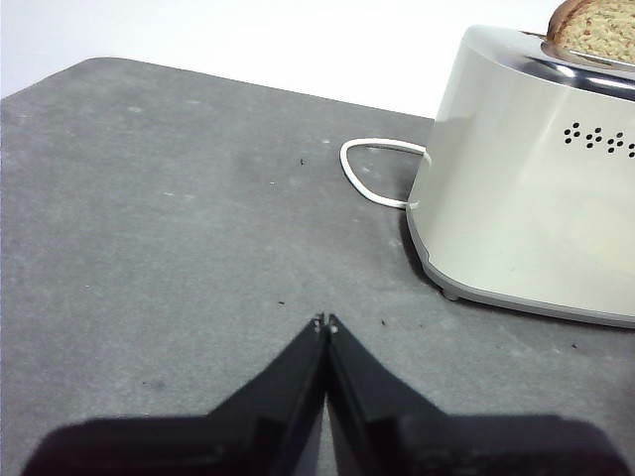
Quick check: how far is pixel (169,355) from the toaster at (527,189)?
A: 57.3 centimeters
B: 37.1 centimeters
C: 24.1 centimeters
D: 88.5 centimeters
C
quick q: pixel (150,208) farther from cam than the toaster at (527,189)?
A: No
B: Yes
B
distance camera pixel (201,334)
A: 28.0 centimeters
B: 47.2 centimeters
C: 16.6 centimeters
A
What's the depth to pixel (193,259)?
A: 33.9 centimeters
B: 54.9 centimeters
A
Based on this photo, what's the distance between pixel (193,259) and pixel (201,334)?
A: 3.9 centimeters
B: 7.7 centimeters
B
